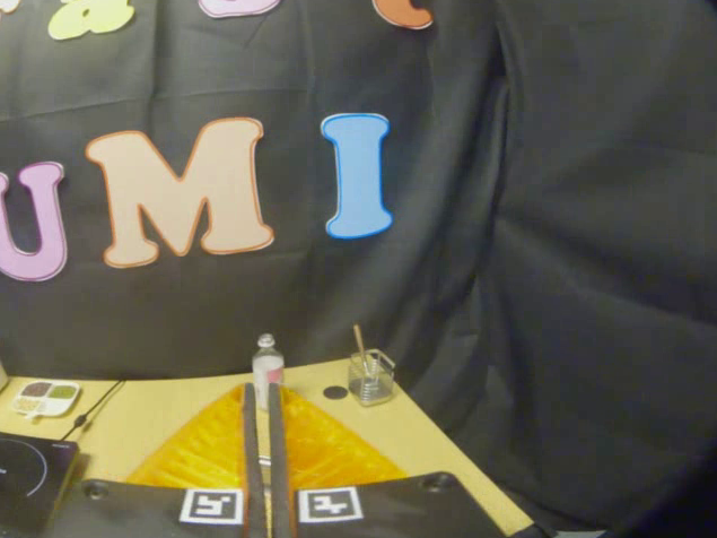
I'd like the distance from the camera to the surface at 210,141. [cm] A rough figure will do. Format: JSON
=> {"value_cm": 64}
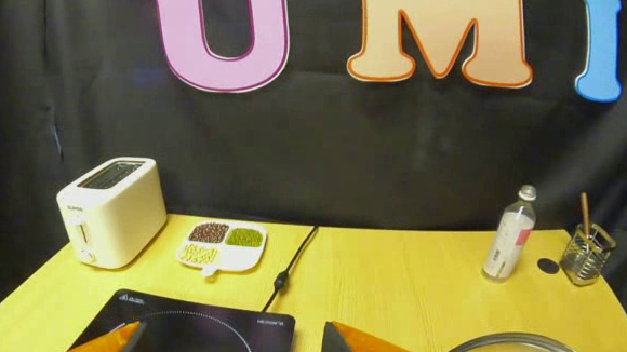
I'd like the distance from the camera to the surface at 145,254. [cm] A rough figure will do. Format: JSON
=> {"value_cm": 57}
